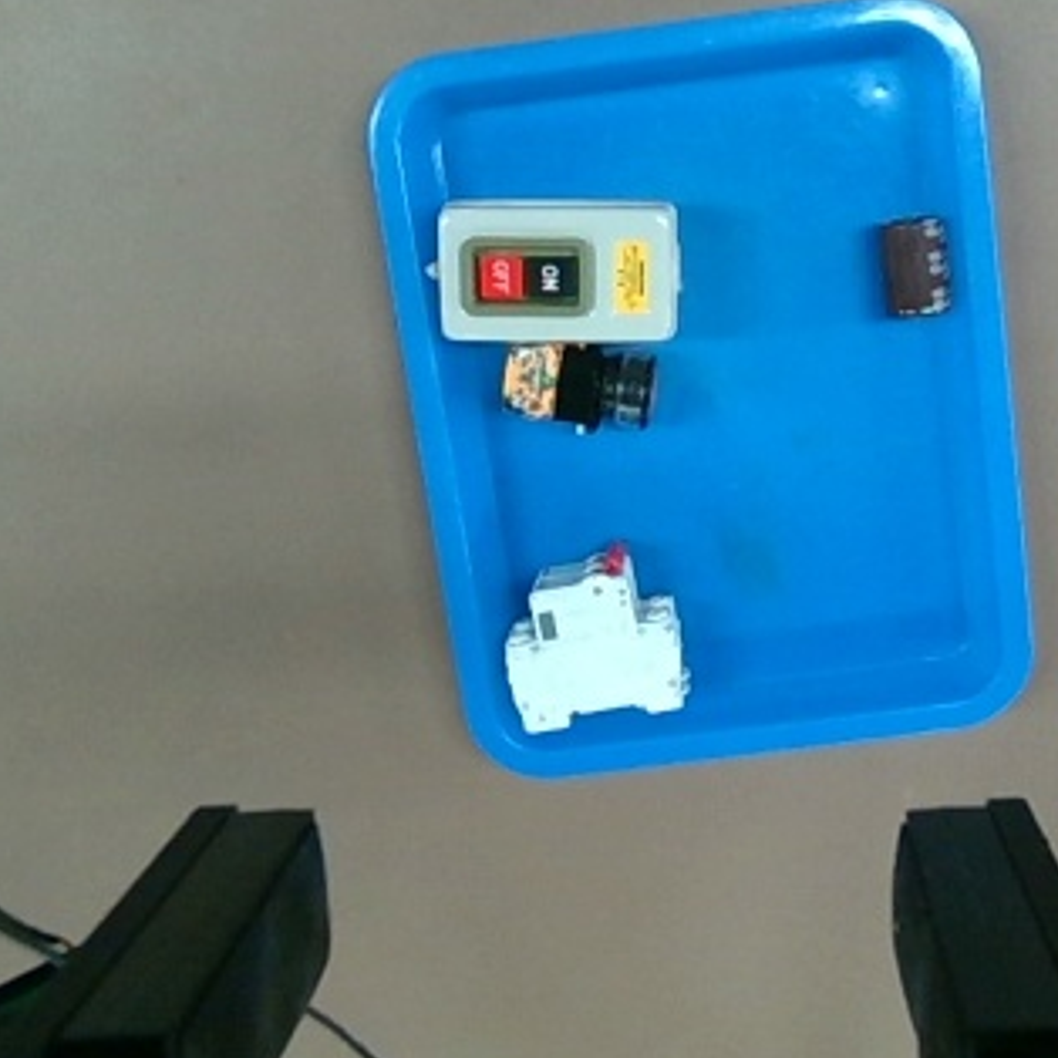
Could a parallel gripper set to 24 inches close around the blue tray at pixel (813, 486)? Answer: Yes.
